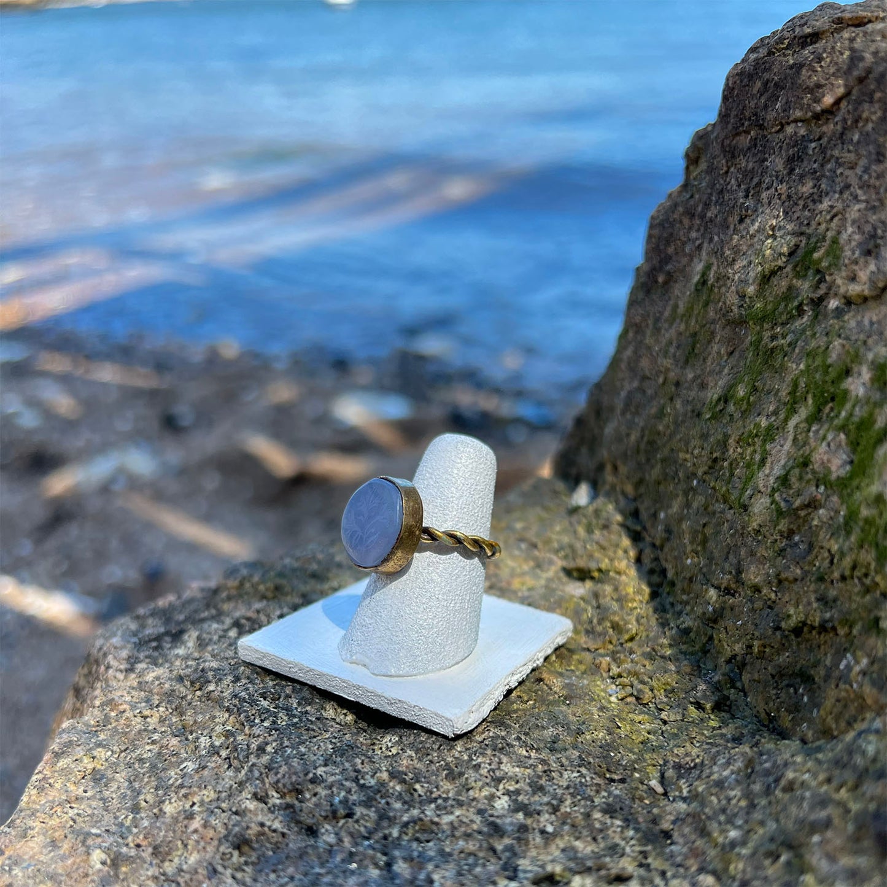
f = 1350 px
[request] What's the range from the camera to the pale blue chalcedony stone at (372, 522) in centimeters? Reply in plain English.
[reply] By my estimate, the pale blue chalcedony stone at (372, 522) is 25.1 centimetres from the camera.
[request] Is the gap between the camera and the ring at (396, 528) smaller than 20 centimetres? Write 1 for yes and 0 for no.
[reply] 0
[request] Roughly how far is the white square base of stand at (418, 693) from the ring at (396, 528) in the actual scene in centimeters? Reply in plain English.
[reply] A string stretched from the white square base of stand at (418, 693) to the ring at (396, 528) would measure 3.0 centimetres.
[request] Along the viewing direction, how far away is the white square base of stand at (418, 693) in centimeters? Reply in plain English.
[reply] In camera coordinates, the white square base of stand at (418, 693) has a depth of 24.7 centimetres.
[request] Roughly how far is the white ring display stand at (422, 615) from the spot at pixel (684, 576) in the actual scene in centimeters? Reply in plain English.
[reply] The 3D distance between the white ring display stand at (422, 615) and the spot at pixel (684, 576) comes to 5.6 centimetres.
